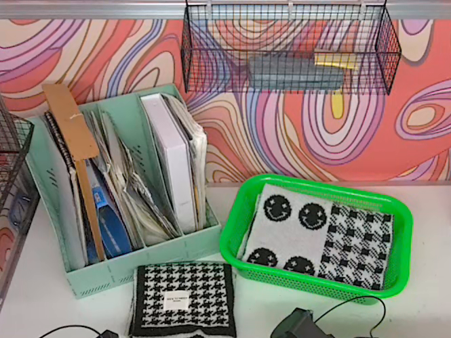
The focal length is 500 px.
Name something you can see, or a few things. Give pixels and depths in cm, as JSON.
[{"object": "smiley checkered white black scarf", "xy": [297, 231], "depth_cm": 108.0}, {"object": "white binder", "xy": [172, 133], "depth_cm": 95.3}, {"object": "green plastic basket", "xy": [336, 239], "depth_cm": 105.7}, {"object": "brown cardboard folder", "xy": [84, 149], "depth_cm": 81.4}, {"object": "mint green file organizer", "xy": [125, 181], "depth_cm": 92.8}]
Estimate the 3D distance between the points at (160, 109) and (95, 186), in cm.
21.1
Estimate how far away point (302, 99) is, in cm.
109.4
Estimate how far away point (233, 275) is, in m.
1.02
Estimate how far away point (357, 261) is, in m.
1.02
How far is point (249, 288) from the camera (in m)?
1.03
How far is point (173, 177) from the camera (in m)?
0.98
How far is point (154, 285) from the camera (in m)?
0.97
